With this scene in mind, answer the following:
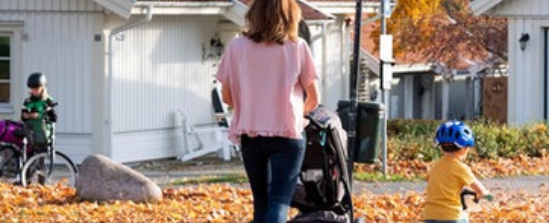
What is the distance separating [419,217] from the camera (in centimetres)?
1656

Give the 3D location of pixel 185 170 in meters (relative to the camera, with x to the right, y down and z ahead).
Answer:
(-1.30, 0.87, 27.56)

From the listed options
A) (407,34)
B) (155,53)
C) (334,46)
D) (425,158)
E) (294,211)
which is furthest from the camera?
(407,34)

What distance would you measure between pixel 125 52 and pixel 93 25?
72cm

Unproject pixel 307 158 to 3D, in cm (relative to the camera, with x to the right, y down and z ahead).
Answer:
(19, 28, 1101)

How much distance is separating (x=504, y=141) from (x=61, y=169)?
6500 millimetres

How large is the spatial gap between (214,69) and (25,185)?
11.8 metres

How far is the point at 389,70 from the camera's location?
21.5 meters

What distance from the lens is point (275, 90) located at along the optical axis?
34.9ft

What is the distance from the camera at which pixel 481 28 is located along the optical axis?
179 feet

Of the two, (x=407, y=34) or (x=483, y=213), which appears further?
(x=407, y=34)

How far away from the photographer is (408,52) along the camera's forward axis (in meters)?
54.8

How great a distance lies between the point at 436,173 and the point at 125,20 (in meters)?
17.2

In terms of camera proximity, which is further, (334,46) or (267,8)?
(334,46)

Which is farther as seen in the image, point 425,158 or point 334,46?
point 334,46

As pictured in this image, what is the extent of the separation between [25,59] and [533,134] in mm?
7887

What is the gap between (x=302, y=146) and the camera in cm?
1070

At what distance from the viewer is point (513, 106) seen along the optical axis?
34.1 meters

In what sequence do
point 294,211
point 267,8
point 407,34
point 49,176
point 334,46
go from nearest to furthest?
1. point 267,8
2. point 294,211
3. point 49,176
4. point 334,46
5. point 407,34

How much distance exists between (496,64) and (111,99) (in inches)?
1151

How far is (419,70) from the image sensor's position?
59.1 meters

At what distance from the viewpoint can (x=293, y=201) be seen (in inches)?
442

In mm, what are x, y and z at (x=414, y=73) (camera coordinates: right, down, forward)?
(4725, -1279, 62757)
